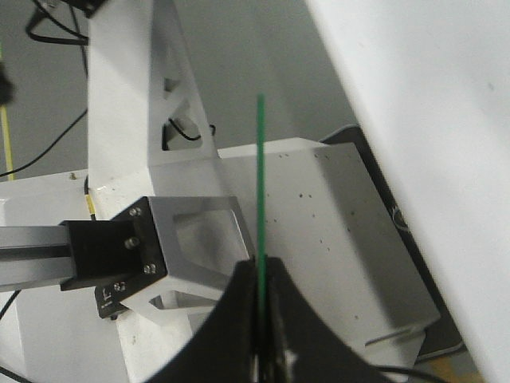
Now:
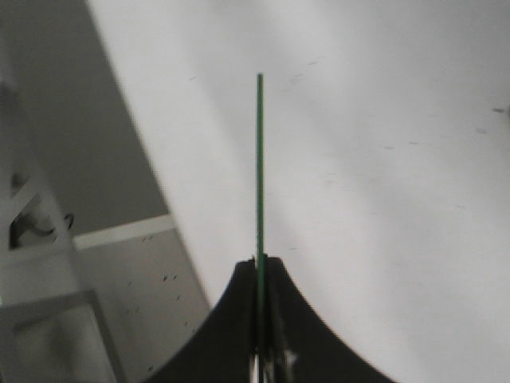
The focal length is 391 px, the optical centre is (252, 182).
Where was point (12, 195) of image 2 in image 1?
[165, 96]
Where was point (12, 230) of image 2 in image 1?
[164, 133]
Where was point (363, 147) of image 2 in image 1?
out of view
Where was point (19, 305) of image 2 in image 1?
[175, 196]
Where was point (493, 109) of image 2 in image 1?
out of view
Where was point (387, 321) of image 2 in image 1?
out of view
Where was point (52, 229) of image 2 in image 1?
[198, 136]
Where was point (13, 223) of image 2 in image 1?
[164, 125]
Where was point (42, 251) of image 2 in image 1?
[190, 155]
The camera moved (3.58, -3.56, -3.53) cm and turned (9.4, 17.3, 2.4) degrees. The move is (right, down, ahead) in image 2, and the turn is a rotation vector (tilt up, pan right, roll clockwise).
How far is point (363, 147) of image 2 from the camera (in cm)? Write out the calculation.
Match in image 1: out of view, so can't triangulate
Estimated depth ≈ 25.3 cm
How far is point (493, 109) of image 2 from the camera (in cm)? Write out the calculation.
Match in image 1: out of view, so can't triangulate
Estimated depth ≈ 23.4 cm
